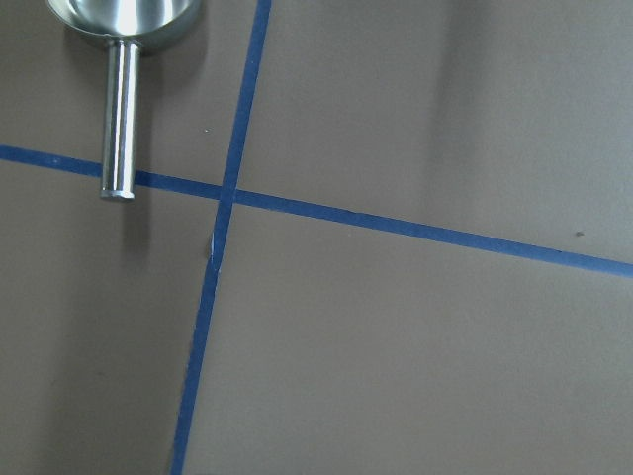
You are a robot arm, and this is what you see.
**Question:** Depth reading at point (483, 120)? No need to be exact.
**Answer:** About 33cm.

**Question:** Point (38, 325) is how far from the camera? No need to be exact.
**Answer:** It's roughly 31cm from the lens.

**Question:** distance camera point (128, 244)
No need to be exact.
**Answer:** Roughly 32cm from the viewpoint.

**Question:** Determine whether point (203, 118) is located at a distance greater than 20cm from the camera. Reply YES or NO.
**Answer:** YES

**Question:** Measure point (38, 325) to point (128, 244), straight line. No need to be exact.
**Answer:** roughly 8cm

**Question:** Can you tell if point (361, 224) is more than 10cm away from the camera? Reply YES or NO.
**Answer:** YES

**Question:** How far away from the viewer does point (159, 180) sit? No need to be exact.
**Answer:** It's about 32cm away.

